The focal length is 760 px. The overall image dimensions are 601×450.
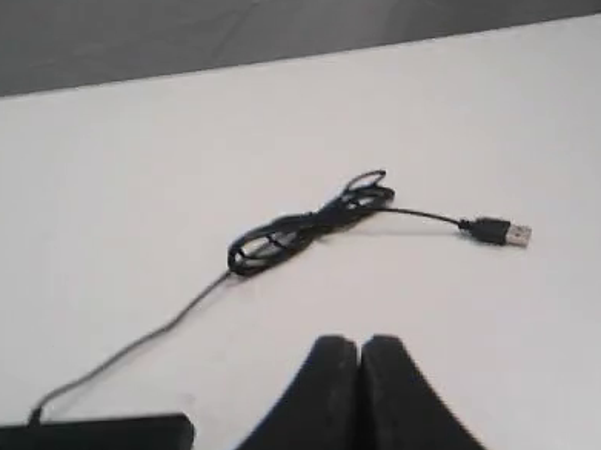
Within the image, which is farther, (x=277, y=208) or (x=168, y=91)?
(x=168, y=91)

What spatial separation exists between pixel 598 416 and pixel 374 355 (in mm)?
262

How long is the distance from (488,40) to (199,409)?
421 millimetres

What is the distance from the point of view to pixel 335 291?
1.397ft

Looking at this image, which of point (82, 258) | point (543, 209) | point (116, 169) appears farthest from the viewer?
point (116, 169)

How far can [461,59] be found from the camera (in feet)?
2.044

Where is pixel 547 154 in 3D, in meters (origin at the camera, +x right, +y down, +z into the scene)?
(0.164, -0.047, 0.494)

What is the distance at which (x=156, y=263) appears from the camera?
475 mm

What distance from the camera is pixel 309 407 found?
91 mm

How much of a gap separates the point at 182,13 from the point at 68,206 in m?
0.674

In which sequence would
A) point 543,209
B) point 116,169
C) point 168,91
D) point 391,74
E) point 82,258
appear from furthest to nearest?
point 168,91 > point 391,74 > point 116,169 > point 82,258 > point 543,209

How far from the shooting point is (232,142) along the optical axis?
579mm

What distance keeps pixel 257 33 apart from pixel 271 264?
2.558 ft

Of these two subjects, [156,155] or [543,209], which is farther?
[156,155]

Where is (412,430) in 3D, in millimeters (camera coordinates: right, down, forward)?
(13, 23, 85)

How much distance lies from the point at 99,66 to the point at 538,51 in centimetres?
77.7

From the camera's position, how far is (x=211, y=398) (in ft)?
1.252

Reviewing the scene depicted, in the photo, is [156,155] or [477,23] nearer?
[156,155]

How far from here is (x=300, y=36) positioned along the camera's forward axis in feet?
3.810

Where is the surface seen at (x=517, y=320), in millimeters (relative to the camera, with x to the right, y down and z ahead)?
(111, 49, 383)

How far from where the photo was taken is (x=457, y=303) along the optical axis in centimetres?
40.1

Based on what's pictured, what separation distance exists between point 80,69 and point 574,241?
3.118 feet

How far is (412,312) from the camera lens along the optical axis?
40.2 cm
